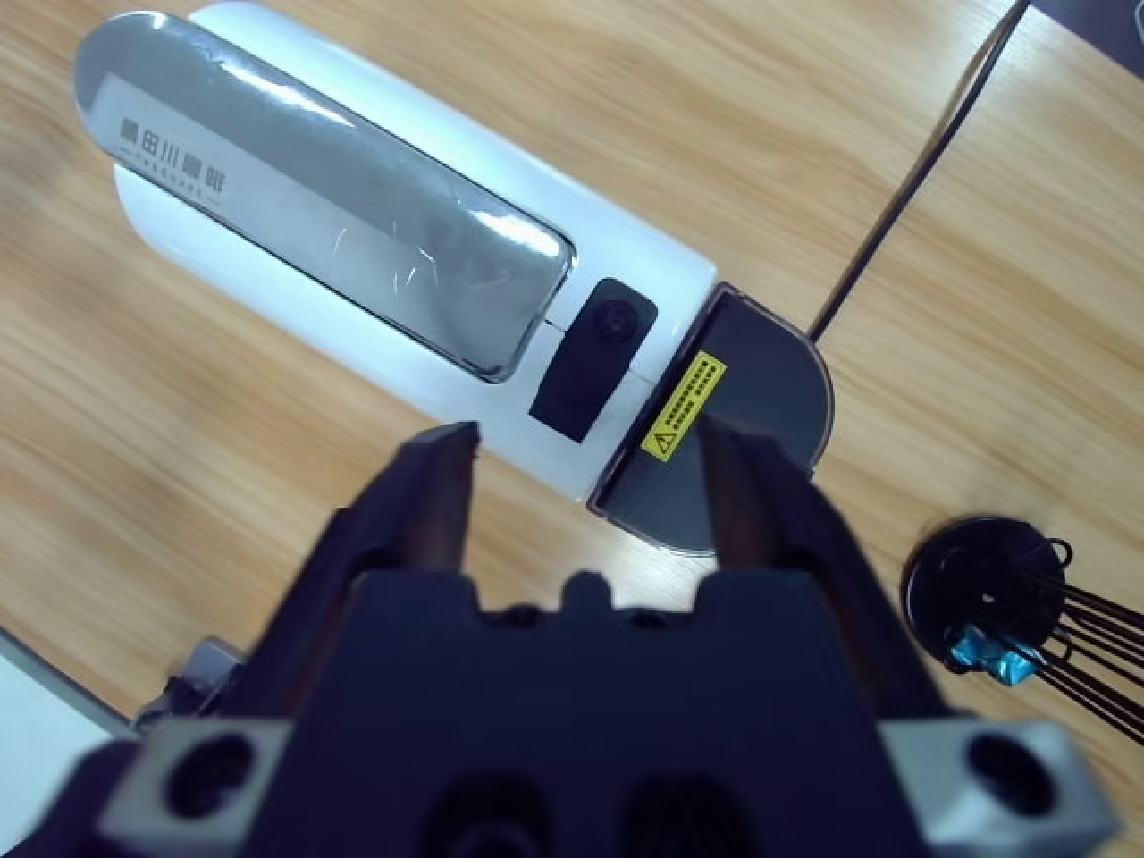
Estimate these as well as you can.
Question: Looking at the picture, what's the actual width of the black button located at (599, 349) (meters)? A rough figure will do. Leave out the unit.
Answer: 0.02

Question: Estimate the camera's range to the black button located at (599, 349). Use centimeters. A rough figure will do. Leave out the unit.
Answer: 16

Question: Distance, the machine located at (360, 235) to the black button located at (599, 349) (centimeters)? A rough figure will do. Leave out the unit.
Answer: 8

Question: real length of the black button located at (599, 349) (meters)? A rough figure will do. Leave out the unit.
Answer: 0.05

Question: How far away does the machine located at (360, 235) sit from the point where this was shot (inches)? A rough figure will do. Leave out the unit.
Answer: 6

